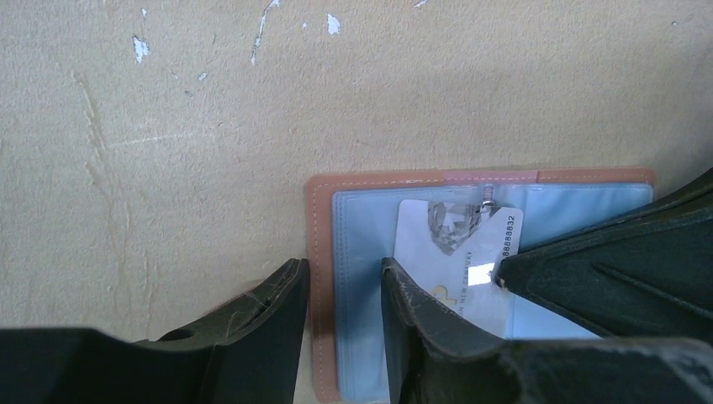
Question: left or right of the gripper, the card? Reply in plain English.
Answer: The card? right.

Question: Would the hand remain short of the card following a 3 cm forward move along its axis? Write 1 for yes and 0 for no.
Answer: 0

